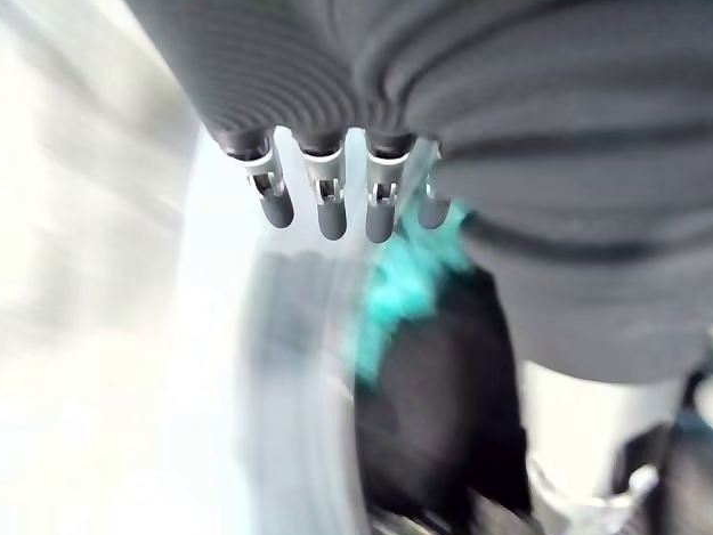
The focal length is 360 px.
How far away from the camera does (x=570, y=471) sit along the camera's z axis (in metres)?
0.111

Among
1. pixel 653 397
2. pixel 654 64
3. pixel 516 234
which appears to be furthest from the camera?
pixel 653 397

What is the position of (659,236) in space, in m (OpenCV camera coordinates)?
(0.045, -0.005, 0.053)

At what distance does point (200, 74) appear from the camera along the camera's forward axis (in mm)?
66

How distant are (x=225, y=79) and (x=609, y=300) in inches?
3.12

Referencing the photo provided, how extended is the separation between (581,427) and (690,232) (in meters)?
0.074

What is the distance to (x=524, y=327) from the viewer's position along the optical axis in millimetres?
79

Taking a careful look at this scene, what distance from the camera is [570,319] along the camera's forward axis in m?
0.070

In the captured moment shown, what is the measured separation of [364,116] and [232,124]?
0.033m

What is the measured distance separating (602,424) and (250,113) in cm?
12.1

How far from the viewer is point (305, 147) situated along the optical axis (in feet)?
0.344

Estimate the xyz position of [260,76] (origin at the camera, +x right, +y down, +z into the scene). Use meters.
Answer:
(-0.016, -0.033, 0.064)

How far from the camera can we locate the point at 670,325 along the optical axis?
2.42 inches

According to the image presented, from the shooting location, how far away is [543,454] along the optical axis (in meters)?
0.113

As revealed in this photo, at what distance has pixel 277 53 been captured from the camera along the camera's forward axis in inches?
2.29

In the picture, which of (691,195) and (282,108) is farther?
(282,108)

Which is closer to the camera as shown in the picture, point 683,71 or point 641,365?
point 683,71

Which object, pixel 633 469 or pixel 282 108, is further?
pixel 633 469

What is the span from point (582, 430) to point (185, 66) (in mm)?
132

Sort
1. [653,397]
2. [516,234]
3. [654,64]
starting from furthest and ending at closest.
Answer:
[653,397], [516,234], [654,64]

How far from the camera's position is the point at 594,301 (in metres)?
0.065

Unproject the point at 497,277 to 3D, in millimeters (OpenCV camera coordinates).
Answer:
(29, 2, 72)

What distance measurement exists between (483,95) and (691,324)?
0.052 metres
